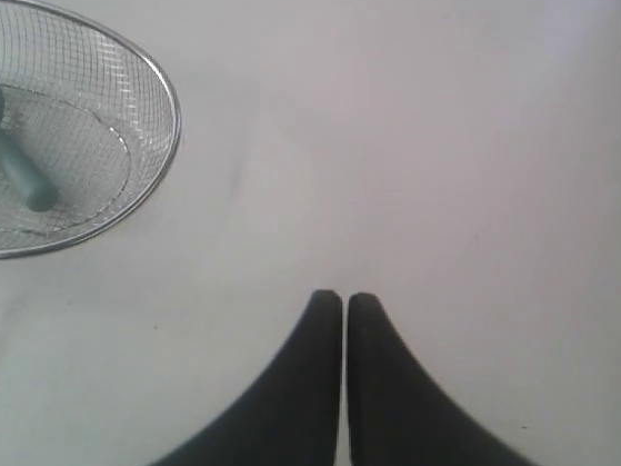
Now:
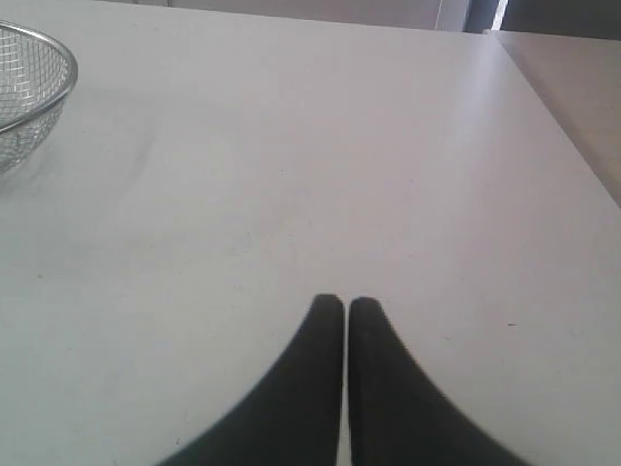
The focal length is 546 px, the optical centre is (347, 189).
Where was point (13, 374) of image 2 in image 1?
[145, 428]
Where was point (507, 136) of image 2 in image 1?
[588, 183]
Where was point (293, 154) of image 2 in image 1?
[372, 192]
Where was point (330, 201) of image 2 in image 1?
[399, 263]
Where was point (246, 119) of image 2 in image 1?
[331, 136]
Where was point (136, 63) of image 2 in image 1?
[229, 37]
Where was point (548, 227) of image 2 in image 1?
[595, 318]
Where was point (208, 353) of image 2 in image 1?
hidden
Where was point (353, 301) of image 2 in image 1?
on the gripper
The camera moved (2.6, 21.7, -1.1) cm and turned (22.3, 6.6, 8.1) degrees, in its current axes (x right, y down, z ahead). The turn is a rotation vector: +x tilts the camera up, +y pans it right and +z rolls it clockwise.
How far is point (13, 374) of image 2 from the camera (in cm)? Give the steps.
In image 1: (145, 428)
Lens distortion: small
Corrected for the turn = (145, 428) rotated by (-22.3, -6.6, -8.1) degrees = (54, 830)
Disparity in y = 830 - 374 = 456 px
Pixels from centre = 830 - 189 = 641 px
Depth = (focal length × move down - pixels from centre × move ahead) / disparity = (546 × 21.7 - 641 × (-1.1)) / 456 = (11848.2 - (-705.1)) / 456 = 12553.3 / 456 = 27.5 cm
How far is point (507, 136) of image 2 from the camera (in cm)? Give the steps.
In image 1: (588, 183)
Lens distortion: small
Corrected for the turn = (588, 183) rotated by (-22.3, -6.6, -8.1) degrees = (540, 369)
Disparity in y = 369 - 136 = 233 px
Pixels from centre = 369 - 189 = 180 px
Depth = (focal length × move down - pixels from centre × move ahead) / disparity = (546 × 21.7 - 180 × (-1.1)) / 233 = (11848.2 - (-198)) / 233 = 12046.2 / 233 = 51.7 cm
